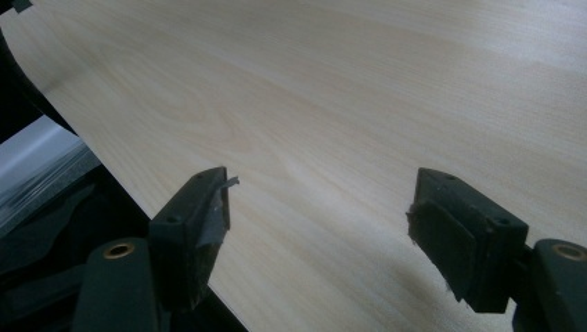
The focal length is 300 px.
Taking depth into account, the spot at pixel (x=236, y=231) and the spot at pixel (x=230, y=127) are 6.8cm apart.
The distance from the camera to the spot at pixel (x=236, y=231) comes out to 14.6cm.
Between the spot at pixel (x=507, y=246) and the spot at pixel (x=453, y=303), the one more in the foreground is the spot at pixel (x=507, y=246).
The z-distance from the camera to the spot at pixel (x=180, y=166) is 17.7cm.
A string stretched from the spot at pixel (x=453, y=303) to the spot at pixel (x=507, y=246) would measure 5.6cm.
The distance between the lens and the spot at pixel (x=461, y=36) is 18.0cm.
